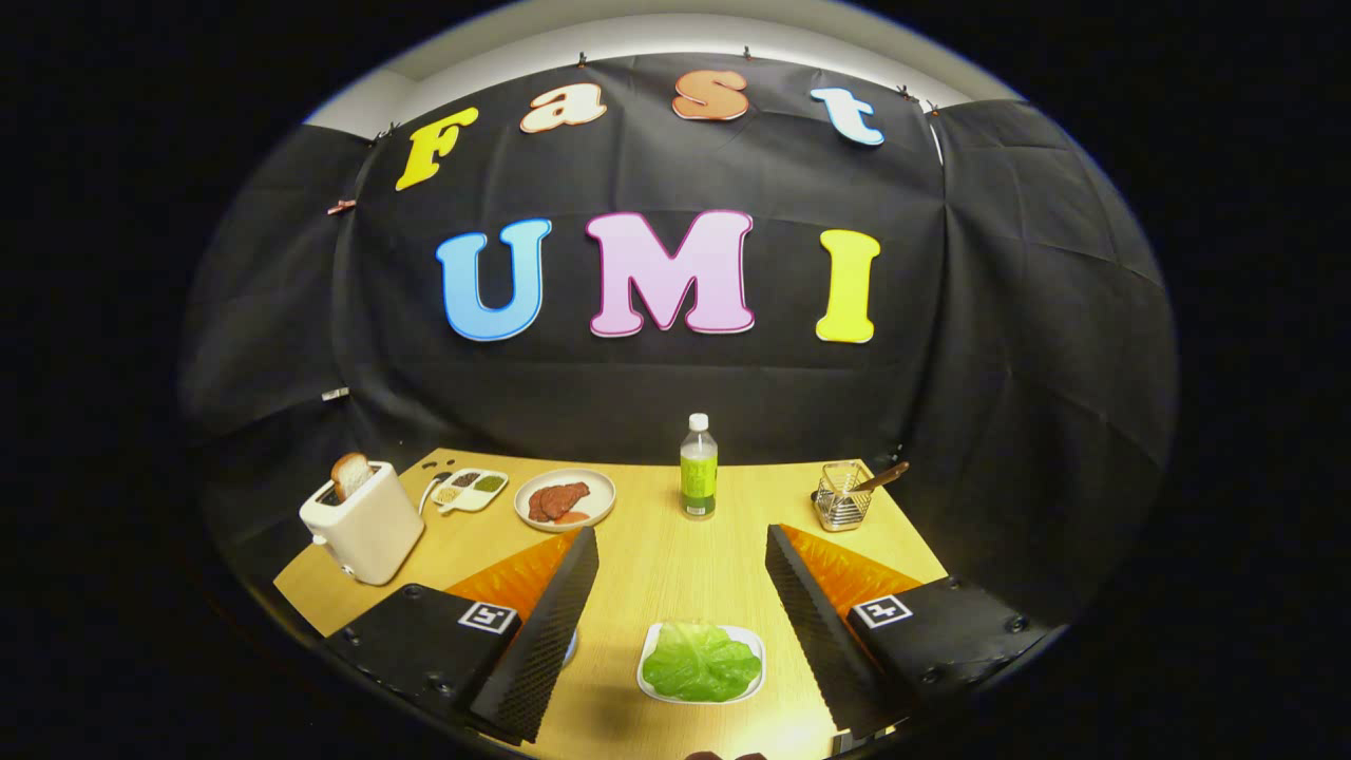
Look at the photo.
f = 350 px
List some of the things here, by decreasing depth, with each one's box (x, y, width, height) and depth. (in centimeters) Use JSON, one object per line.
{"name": "yellow letter I", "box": [816, 229, 64, 114], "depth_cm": 74.6}
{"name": "blue letter U", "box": [436, 218, 115, 124], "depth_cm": 72.2}
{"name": "purple letter M", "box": [587, 210, 167, 127], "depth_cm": 68.9}
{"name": "white round plate", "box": [514, 468, 101, 64], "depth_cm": 62.8}
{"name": "white rectangular plate", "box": [438, 468, 72, 46], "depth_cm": 58.1}
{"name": "brown meat", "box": [529, 482, 61, 39], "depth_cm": 57.6}
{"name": "green bottle", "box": [681, 413, 37, 104], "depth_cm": 53.1}
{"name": "metal wire basket", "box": [814, 462, 58, 70], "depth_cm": 51.2}

